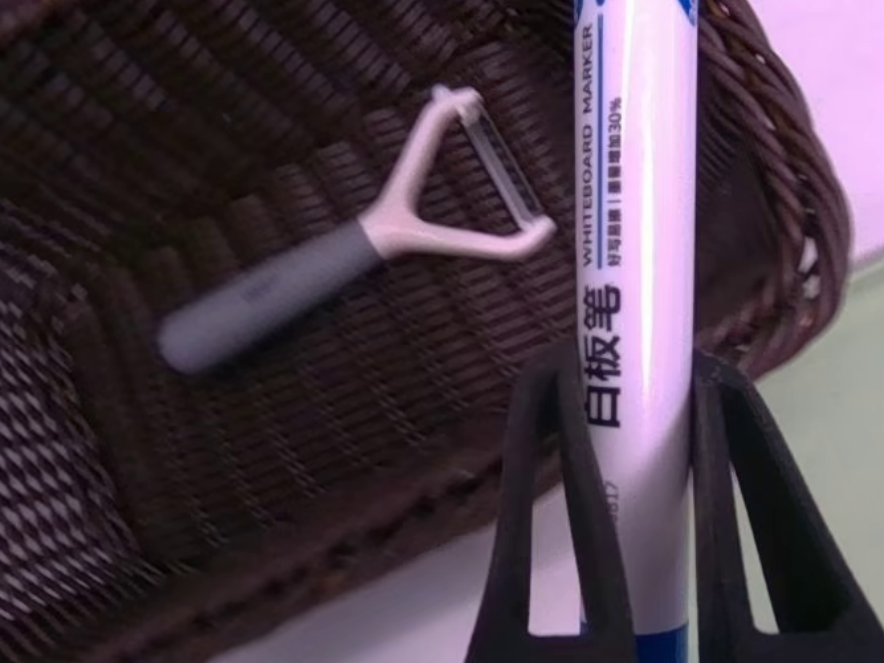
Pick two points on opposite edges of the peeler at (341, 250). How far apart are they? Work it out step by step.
Real size ≈ 14.3 cm
Opposite edges: (162, 354), (510, 154)
Apparent size = √((510 - 162)² + (354 - 154)²) = 401 px
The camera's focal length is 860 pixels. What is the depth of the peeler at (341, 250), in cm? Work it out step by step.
Depth = focal length × real size / apparent size = 860 × 14.3 / 401 = 30.7 cm
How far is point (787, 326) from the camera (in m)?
0.19
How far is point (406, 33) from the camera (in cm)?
30.3
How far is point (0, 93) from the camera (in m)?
0.26
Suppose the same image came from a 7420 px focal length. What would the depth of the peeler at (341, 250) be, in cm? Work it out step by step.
Depth = focal length × real size / apparent size = 7420 × 14.3 / 401 = 264.6 cm
